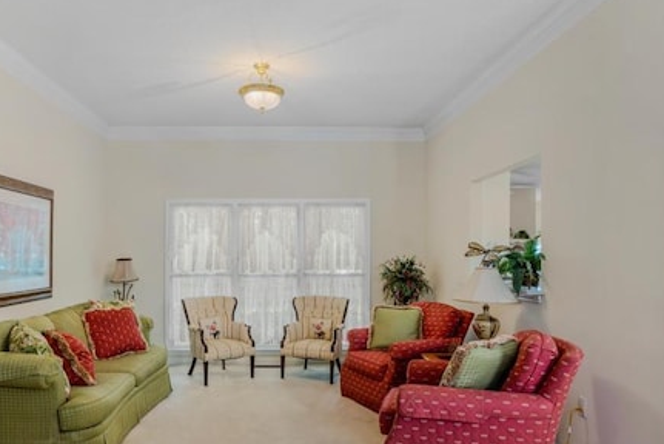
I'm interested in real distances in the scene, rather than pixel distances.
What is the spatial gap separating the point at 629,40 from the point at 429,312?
2.85 m

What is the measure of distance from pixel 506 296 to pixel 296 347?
256 centimetres

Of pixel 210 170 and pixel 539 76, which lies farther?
pixel 210 170

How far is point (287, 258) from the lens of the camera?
6.36 metres

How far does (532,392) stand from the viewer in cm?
277

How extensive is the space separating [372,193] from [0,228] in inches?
168

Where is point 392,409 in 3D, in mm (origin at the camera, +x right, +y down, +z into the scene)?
(382, 1215, 3157)

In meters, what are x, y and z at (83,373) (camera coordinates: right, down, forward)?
(-1.76, 1.08, 3.26)

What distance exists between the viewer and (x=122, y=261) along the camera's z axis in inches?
226

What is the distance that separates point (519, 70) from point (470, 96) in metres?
0.91

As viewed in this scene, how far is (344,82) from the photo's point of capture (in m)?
4.80

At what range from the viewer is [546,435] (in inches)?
105

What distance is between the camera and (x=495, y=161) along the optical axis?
15.3 ft

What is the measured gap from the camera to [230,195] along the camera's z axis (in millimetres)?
6289

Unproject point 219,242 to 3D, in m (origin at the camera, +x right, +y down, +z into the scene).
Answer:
(-1.47, 0.28, 6.27)

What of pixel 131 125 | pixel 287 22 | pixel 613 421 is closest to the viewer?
pixel 613 421

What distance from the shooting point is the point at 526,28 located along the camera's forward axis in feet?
12.8

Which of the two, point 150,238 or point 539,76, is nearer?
point 539,76

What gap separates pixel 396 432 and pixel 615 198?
1.85m

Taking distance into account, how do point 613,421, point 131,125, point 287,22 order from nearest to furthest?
point 613,421 → point 287,22 → point 131,125

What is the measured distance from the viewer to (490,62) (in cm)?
450

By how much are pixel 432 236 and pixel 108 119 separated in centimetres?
422

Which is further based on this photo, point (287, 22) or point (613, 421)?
point (287, 22)
